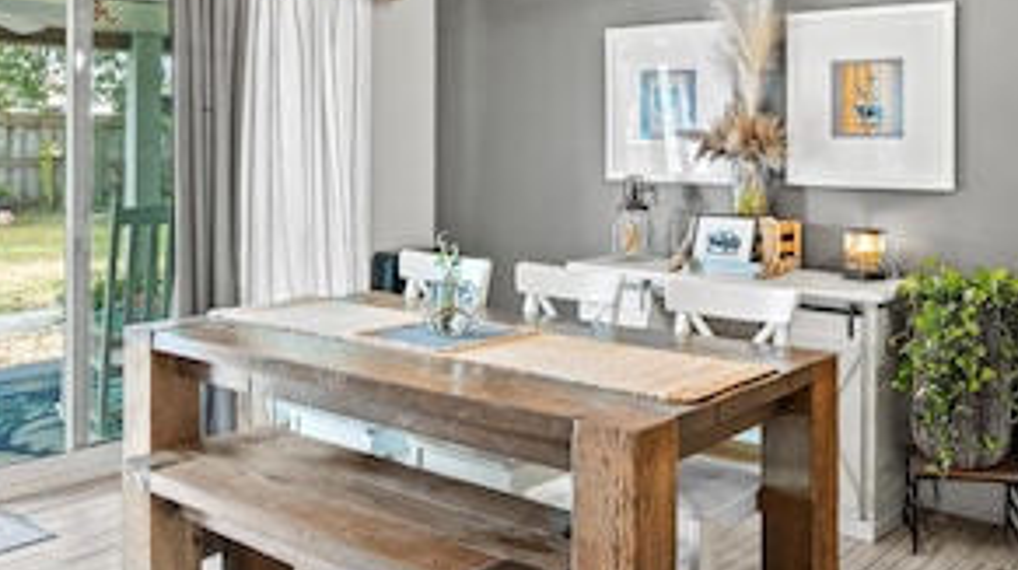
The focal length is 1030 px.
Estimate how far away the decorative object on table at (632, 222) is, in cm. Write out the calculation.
Opposite edges: (633, 176), (631, 258)
Real span: about 34.3 cm
Span in pixels = sqrt((633 - 631)^2 + (258 - 176)^2) = 82 px
Distance = focal length * real span / span in pixels = 1030 * 34.3 / 82 = 430.8 cm
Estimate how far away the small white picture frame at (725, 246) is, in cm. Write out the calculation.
Opposite edges: (690, 246), (758, 246)
Real span: about 25.2 cm
Span in pixels = 758 - 690 = 68 px
Distance = focal length * real span / span in pixels = 1030 * 25.2 / 68 = 381.7 cm
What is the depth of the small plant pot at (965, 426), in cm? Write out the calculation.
Opposite edges: (909, 424), (1014, 424)
Real span: about 32.7 cm
Span in pixels = 1014 - 909 = 105 px
Distance = focal length * real span / span in pixels = 1030 * 32.7 / 105 = 320.8 cm
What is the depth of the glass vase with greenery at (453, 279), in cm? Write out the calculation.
Opposite edges: (457, 242), (439, 333)
Real span: about 25.6 cm
Span in pixels = sqrt((457 - 439)^2 + (333 - 242)^2) = 93 px
Distance = focal length * real span / span in pixels = 1030 * 25.6 / 93 = 283.5 cm
